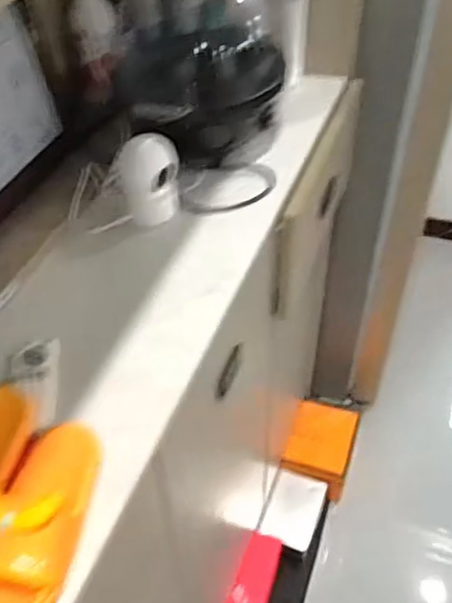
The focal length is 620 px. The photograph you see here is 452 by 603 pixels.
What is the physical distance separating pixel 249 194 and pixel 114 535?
1.655 ft

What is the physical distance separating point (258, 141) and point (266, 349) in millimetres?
315

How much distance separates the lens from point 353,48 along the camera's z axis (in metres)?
1.064

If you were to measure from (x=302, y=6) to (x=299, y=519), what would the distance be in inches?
42.87

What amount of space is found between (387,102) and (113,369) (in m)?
0.801

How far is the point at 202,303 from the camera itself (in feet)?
2.303

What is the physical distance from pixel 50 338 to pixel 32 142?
12.26 inches

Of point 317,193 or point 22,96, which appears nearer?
point 22,96

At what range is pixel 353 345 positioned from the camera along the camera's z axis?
1647 millimetres

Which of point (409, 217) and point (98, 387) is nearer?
point (98, 387)

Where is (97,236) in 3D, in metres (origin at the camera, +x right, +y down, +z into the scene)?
(-0.163, -0.081, 0.766)

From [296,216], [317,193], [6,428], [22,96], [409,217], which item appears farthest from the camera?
[409,217]

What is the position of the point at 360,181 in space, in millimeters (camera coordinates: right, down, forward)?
(263, -237, 1311)

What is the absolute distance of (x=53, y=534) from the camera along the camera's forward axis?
46.1 centimetres

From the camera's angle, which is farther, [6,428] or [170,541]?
[170,541]

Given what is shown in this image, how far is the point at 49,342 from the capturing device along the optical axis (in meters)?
0.654

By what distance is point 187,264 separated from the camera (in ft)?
2.426

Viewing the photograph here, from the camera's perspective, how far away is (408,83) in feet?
3.806

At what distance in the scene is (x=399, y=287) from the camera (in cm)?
149.8

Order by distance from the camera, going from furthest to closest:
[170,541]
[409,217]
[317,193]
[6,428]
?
[409,217], [317,193], [170,541], [6,428]

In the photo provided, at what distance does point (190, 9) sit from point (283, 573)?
1.175 meters

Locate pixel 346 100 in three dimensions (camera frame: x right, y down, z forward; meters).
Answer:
(0.189, -0.321, 1.061)

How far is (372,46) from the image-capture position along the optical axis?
45.25 inches
